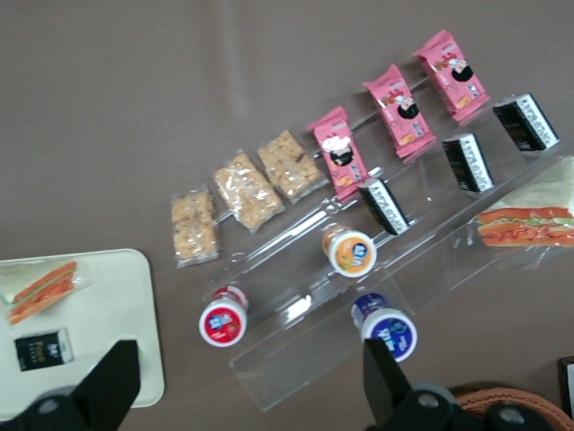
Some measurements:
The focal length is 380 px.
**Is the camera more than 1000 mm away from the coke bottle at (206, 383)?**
not in view

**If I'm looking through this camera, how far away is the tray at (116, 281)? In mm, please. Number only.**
619

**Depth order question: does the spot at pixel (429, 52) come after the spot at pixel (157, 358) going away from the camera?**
nope

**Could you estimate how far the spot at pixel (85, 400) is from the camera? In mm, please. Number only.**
104

